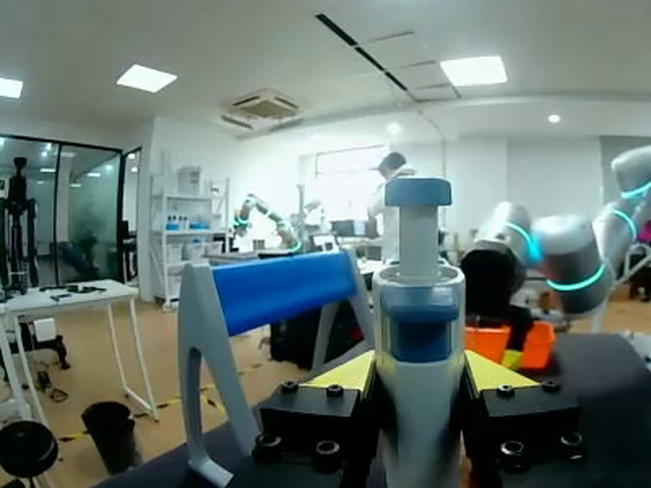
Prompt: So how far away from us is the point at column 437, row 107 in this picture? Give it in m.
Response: 3.87 m

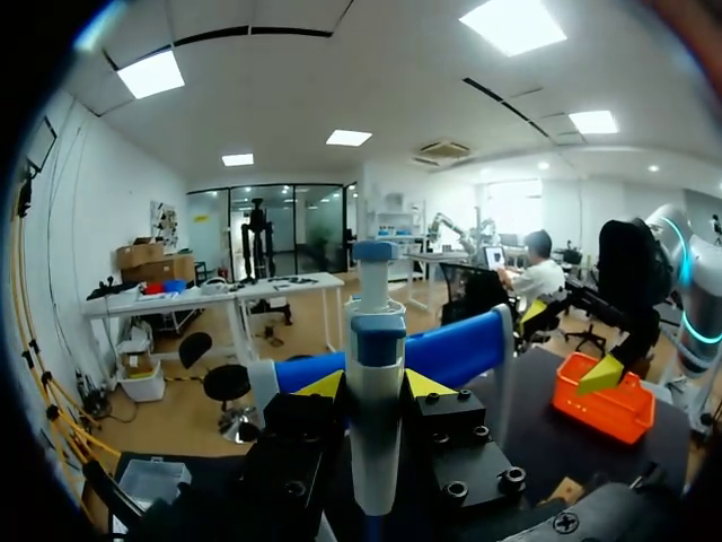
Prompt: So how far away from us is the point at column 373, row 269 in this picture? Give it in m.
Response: 0.09 m

